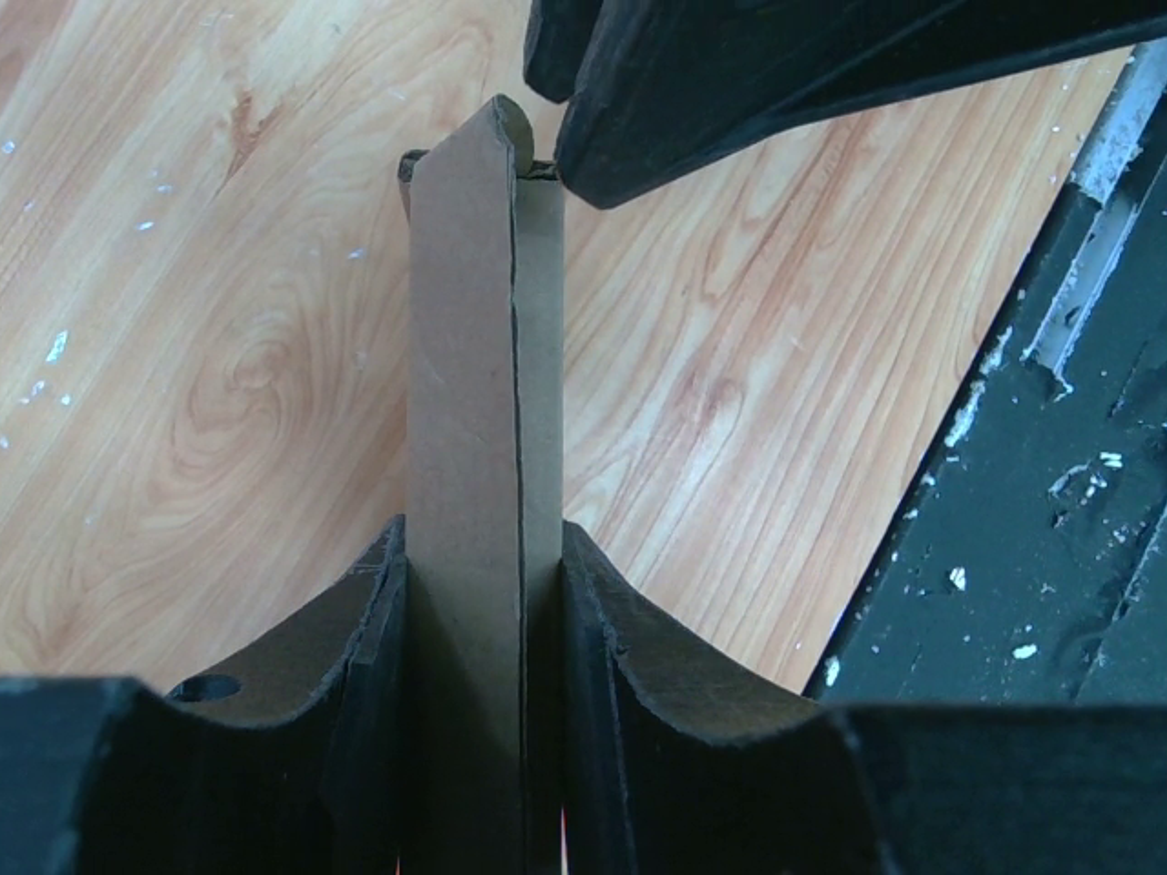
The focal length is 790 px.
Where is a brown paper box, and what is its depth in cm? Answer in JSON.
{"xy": [482, 195], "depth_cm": 11.5}
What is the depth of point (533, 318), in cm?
11.8
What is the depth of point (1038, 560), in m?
0.21
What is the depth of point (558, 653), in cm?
11.4
